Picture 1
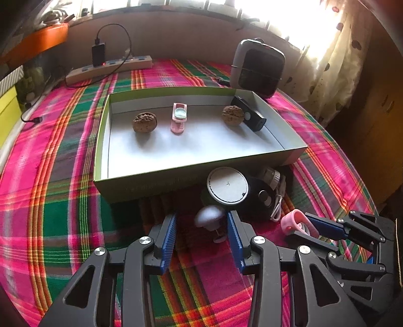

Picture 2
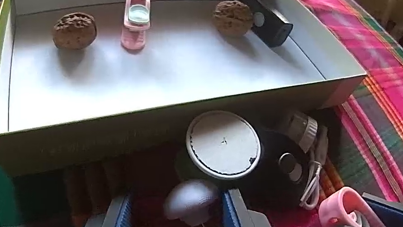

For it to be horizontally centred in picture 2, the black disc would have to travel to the left.
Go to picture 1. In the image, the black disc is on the right.
